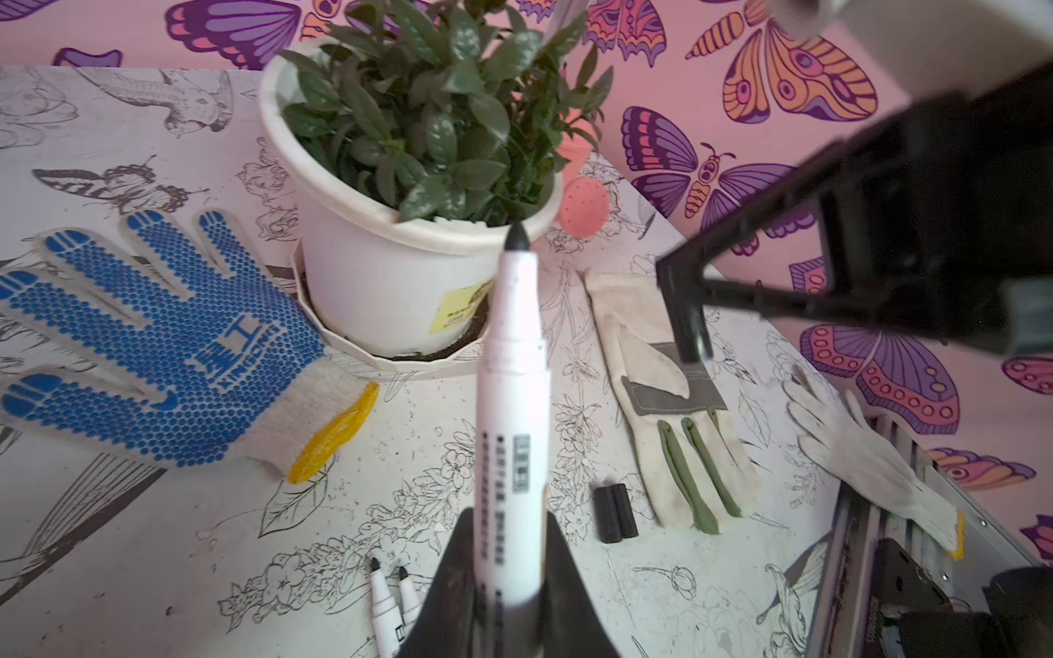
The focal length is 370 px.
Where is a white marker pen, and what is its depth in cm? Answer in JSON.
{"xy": [513, 401], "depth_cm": 6.3}
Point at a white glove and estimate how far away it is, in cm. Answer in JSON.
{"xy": [696, 467], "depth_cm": 32.5}
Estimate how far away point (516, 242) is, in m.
0.07
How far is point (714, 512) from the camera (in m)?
0.30
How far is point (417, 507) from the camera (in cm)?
23.4
